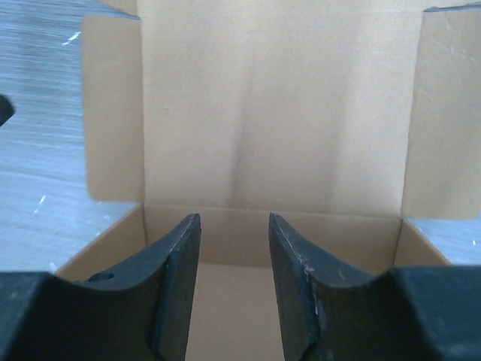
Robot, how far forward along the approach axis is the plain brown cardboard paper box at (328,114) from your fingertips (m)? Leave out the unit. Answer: 0.140
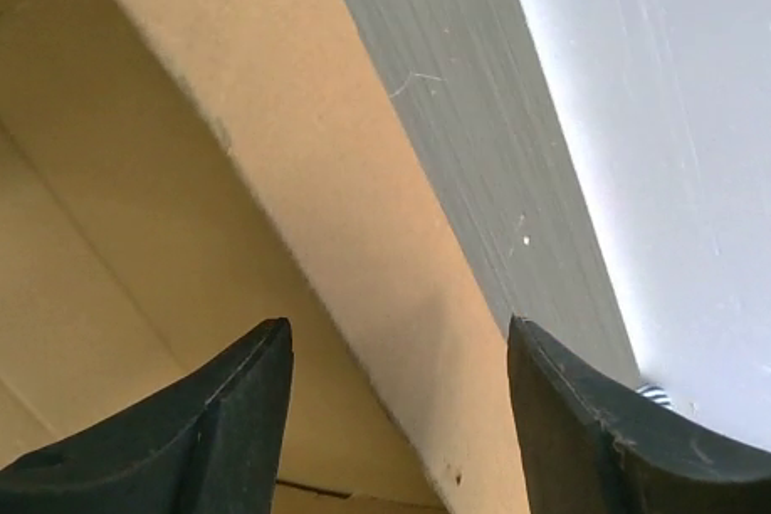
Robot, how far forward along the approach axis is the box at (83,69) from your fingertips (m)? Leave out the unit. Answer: 0.103
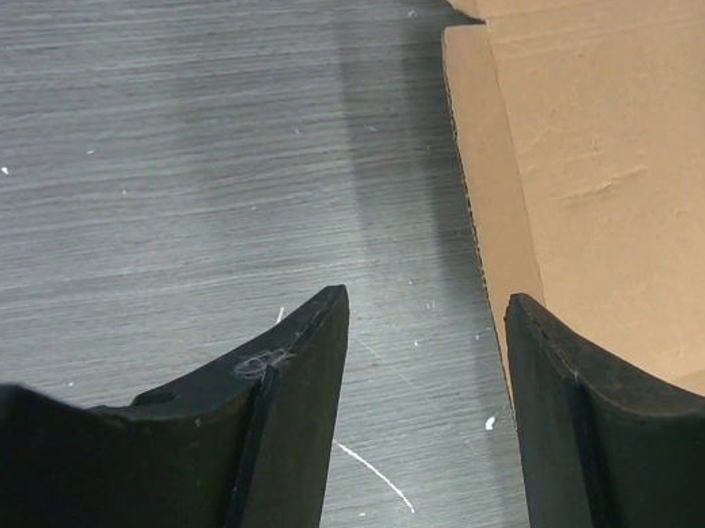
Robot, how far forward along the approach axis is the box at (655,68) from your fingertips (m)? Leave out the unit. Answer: 0.157
